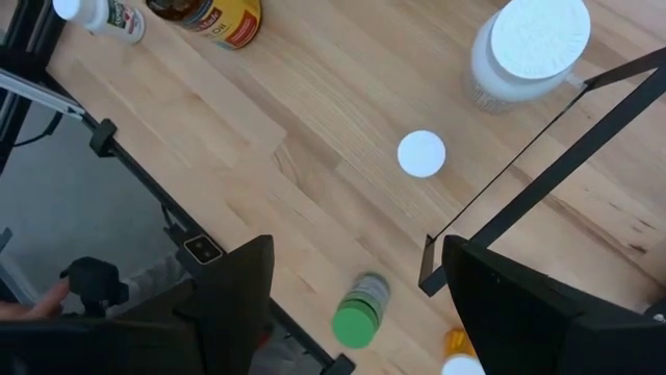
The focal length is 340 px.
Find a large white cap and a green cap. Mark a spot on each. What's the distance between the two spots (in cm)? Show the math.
Large white cap: at (421, 150), depth ≈ 27.4 cm
Green cap: at (355, 319), depth ≈ 33.9 cm
Offset across the image ≈ 16.9 cm
Depth offset = 33.9 − 27.4 = 6.5 cm
Distance = √(offset across the image² + depth offset²) = √(16.9² + 6.5²) = 18.1 cm
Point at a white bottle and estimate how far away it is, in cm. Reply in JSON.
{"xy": [114, 20], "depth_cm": 45.0}
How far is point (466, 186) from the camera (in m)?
0.340
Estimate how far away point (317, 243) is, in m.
0.446
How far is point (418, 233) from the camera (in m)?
0.404
